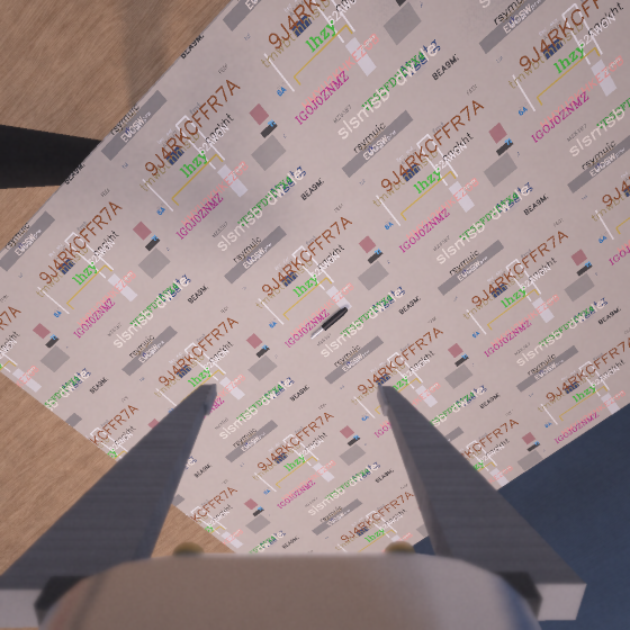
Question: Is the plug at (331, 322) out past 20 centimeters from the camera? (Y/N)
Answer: Y

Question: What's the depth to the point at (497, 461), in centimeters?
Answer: Estimated at 52.2 centimeters.

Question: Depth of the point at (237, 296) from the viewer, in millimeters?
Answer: Somewhere near 438 millimeters.

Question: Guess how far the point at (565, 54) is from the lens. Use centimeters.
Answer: Roughly 37.5 centimeters from the viewpoint.

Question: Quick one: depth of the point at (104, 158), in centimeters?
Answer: About 38.9 centimeters.

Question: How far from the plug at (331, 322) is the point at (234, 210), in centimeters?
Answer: My estimate is 15.2 centimeters.

